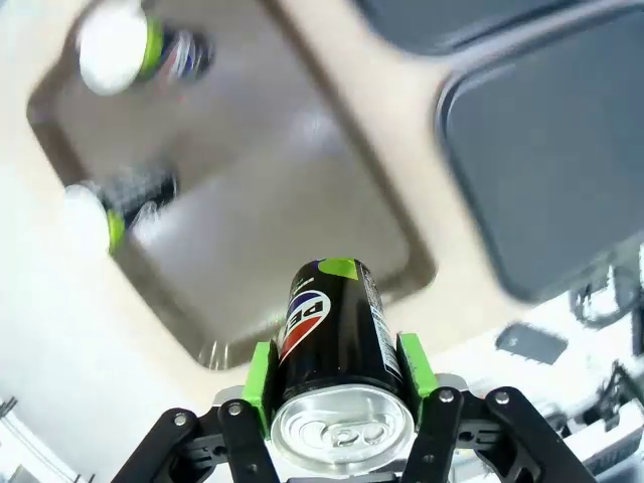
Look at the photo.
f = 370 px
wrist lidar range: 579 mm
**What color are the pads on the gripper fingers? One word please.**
Green

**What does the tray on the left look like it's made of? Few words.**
Shiny metal, likely stainless steel

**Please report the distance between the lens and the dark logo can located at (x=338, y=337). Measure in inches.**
4.9

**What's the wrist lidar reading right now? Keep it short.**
579 mm

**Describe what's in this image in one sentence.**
A gripper with two fingers holds a black Pepsi can over a pale work surface with a metal tray containing two more cans and dark gray trays to the side.

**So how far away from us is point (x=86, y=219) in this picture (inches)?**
8.5

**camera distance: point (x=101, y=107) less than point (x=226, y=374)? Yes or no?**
Yes.

